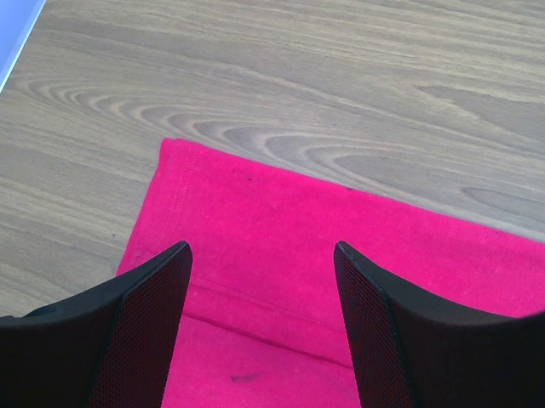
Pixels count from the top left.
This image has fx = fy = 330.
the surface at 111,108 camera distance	29.0 centimeters
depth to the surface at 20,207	28.1 centimeters
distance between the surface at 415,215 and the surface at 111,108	26.6 centimeters
